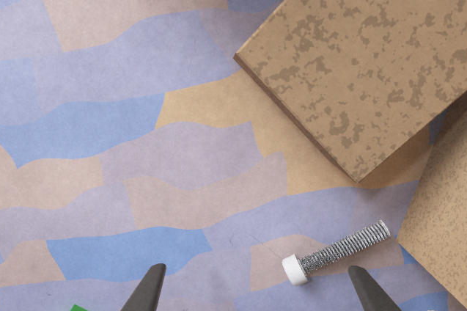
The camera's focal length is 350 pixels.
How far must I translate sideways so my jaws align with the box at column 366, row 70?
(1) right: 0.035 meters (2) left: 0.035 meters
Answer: (1)
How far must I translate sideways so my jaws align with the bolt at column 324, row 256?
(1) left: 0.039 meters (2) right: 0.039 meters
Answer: (2)
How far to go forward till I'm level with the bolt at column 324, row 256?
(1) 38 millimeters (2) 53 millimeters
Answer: (1)
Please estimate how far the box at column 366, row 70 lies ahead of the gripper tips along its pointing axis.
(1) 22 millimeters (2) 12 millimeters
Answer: (1)
